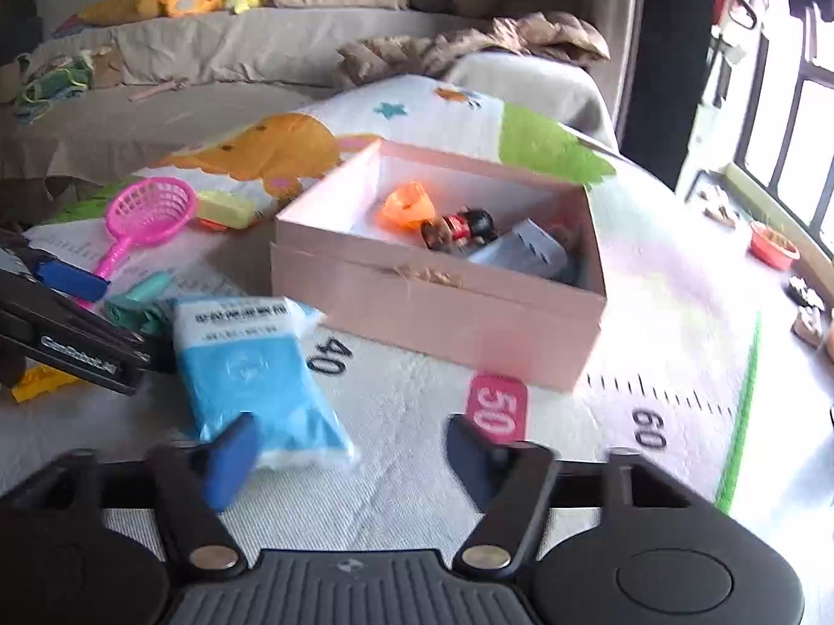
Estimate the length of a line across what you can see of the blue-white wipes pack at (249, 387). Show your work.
Actual size ≈ 5.8 cm
Edges: (190, 404), (310, 370)
Size in the image = √((310 - 190)² + (404 - 370)²) = 125 px
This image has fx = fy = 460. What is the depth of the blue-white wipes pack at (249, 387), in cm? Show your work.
Distance = focal length · actual size / size in the image = 460 · 5.8 / 125 = 21.3 cm
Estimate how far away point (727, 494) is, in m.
0.188
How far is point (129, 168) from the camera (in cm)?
104.8
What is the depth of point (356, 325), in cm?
28.9
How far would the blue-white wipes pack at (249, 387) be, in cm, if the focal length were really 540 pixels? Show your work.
Distance = focal length · actual size / size in the image = 540 · 5.8 / 125 = 25.1 cm
